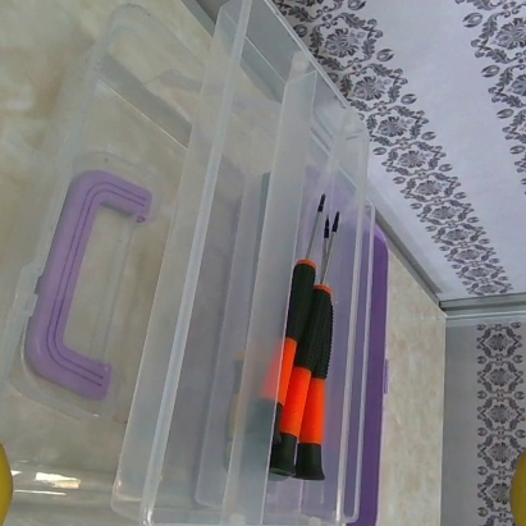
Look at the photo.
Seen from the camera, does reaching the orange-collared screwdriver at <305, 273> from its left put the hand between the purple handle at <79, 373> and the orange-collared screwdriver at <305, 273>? yes
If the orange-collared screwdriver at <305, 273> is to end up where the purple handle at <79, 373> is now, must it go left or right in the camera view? left
